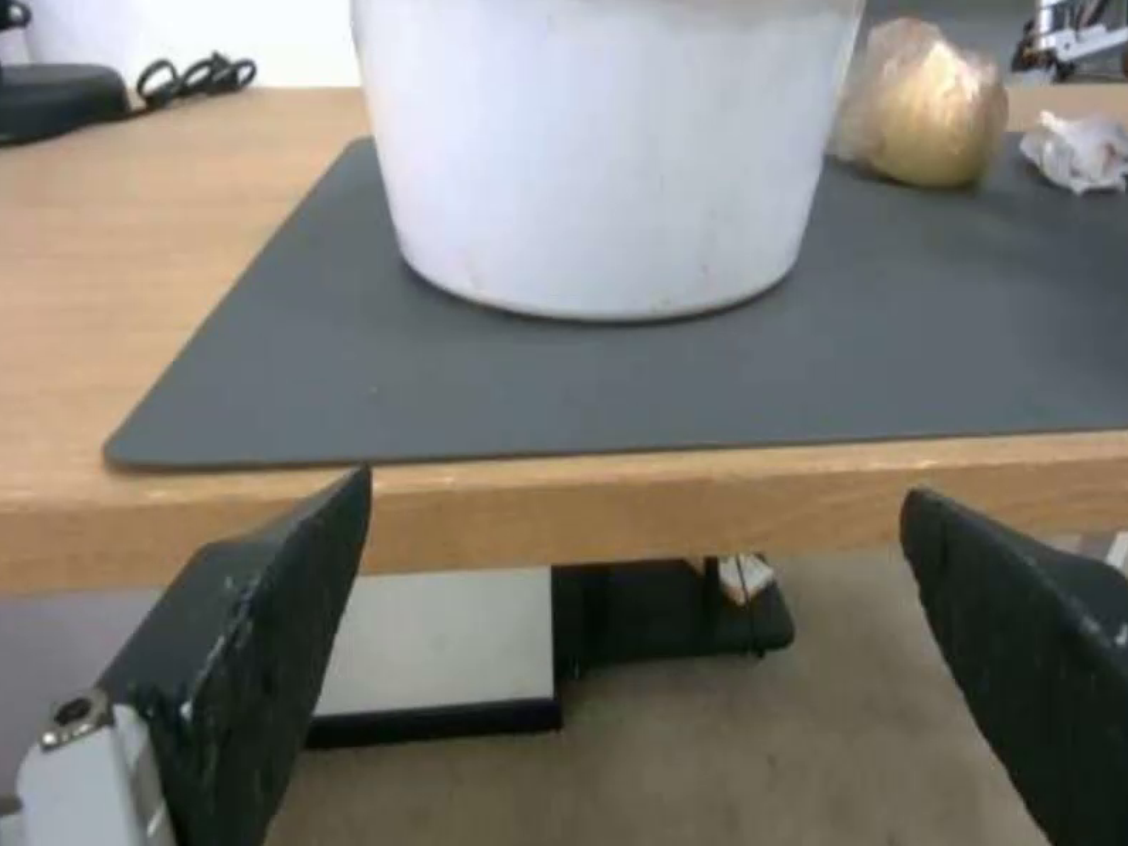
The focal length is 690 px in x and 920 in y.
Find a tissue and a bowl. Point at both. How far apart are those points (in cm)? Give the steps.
Tissue: pixel (1093, 148), depth: about 43.7 cm
Bowl: pixel (608, 153), depth: about 23.2 cm
Gap in the image plane: about 32.9 cm
Depth gap = 43.7 - 23.2 = 20.5 cm
Distance = sqrt(gap in the image plane^2 + depth gap^2) = sqrt(32.9^2 + 20.5^2) = 38.8 cm
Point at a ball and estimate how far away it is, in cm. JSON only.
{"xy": [923, 104], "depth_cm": 41.0}
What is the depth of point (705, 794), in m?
1.058
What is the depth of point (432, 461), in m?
0.206
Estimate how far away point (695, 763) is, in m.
1.099
